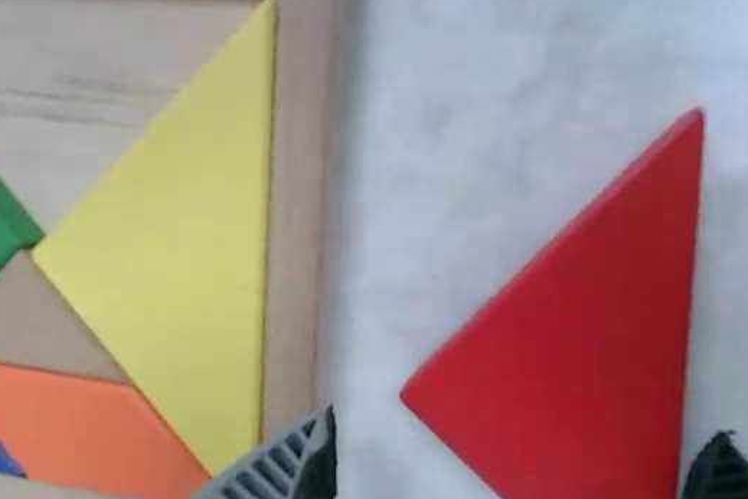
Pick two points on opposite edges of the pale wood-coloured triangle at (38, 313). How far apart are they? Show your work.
True size ≈ 2.1 cm
Opposite edges: (30, 366), (45, 275)
Size in pixels = √((45 − 30)² + (366 − 275)²) = 92 px
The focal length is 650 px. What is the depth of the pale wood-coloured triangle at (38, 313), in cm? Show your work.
Depth = focal length × true size ÷ size in pixels = 650 × 2.1 ÷ 92 = 14.8 cm
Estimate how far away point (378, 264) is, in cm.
12.8
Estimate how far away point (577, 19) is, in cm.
11.1
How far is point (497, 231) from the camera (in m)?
0.121
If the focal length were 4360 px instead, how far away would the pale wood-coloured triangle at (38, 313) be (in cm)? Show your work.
Depth = focal length × true size ÷ size in pixels = 4360 × 2.1 ÷ 92 = 99.5 cm
